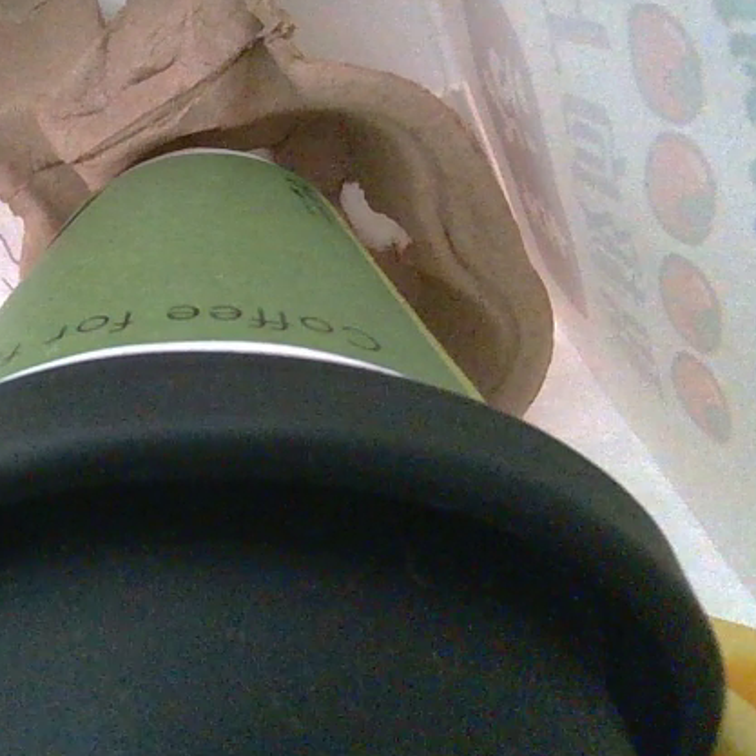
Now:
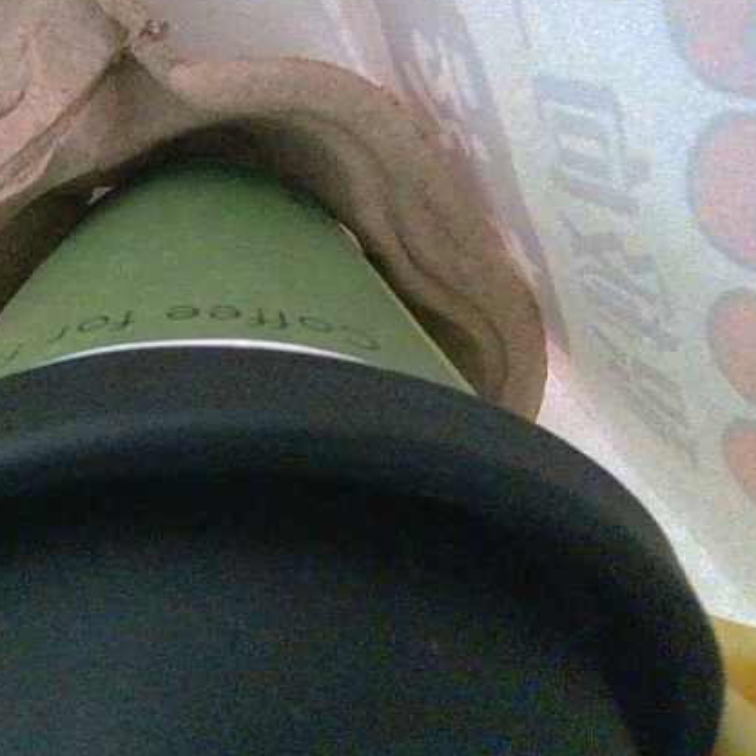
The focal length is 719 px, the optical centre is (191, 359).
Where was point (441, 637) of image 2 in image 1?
on the gripper
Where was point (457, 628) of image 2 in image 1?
on the gripper
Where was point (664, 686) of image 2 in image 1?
on the gripper
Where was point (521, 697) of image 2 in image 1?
on the gripper
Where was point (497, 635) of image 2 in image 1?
on the gripper
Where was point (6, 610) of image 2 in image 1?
on the gripper
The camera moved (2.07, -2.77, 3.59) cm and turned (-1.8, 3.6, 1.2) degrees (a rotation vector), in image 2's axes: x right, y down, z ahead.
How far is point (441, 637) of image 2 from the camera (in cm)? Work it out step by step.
In image 1: it moves with the camera, so can't triangulate
Depth: about 5.5 cm
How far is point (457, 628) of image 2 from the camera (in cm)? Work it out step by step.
In image 1: it moves with the camera, so can't triangulate
Depth: about 5.6 cm
